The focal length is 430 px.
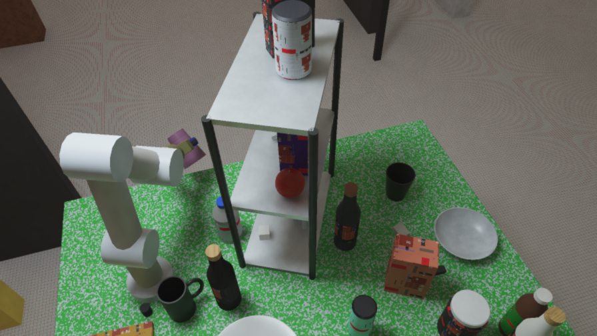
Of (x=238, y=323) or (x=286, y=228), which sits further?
(x=286, y=228)

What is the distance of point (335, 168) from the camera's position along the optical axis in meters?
1.31

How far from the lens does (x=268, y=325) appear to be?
0.98m

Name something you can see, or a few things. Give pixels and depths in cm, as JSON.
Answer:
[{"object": "bottle", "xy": [347, 219], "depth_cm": 101.5}, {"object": "mug", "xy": [174, 292], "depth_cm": 101.5}, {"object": "cup", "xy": [400, 177], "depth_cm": 122.5}, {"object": "bowl", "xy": [466, 233], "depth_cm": 114.3}]

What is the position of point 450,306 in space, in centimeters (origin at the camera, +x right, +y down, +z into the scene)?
(31.9, 29.1, 90.3)

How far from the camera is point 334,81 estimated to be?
101.5cm

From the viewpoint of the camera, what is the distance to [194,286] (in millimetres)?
1066

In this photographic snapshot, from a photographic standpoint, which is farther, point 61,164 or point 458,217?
point 458,217

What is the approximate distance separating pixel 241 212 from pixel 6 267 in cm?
149.9

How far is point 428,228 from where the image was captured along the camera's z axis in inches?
45.71

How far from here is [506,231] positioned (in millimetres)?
2092

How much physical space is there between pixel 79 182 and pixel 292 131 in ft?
6.69

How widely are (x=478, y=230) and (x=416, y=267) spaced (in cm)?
31.3

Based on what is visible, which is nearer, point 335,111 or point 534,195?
point 335,111

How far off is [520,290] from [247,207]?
694 millimetres

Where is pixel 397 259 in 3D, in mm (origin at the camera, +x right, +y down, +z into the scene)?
(213, 197, 925)

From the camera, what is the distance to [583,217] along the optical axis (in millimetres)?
2133

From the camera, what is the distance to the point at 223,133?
2577mm
